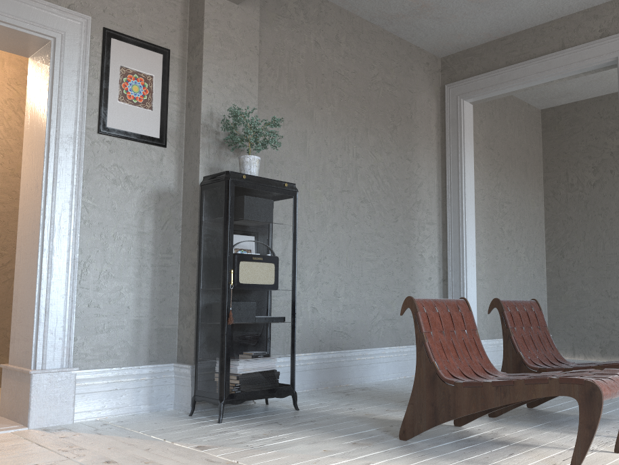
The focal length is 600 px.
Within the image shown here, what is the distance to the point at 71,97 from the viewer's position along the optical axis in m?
3.63

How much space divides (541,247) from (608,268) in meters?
0.86

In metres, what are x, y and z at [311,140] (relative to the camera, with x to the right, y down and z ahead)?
(0.02, -0.76, 4.97)

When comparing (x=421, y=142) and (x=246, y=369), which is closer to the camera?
(x=246, y=369)

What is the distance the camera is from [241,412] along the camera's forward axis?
376cm

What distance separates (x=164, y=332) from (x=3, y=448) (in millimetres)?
1222

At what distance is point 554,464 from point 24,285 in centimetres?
298

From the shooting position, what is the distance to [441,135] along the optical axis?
20.6ft

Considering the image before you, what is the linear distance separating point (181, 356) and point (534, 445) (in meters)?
2.22

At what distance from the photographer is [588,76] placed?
6778 mm

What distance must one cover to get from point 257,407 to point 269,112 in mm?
2201

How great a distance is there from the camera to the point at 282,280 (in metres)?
3.83

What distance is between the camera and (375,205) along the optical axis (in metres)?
5.46

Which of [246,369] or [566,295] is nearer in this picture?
[246,369]

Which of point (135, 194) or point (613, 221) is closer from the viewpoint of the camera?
point (135, 194)

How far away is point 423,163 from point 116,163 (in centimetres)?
324

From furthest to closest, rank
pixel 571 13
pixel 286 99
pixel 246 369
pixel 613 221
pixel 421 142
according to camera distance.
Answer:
pixel 613 221
pixel 421 142
pixel 571 13
pixel 286 99
pixel 246 369

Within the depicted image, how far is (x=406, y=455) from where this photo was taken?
2657 millimetres

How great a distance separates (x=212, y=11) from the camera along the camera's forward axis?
4.15 metres

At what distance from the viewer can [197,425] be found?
133 inches

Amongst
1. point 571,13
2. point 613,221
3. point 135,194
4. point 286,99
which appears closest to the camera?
point 135,194

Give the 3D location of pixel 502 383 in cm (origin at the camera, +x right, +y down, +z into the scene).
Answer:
(85, 66, 258)

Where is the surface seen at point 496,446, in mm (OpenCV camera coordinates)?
(895, 1022, 2812)
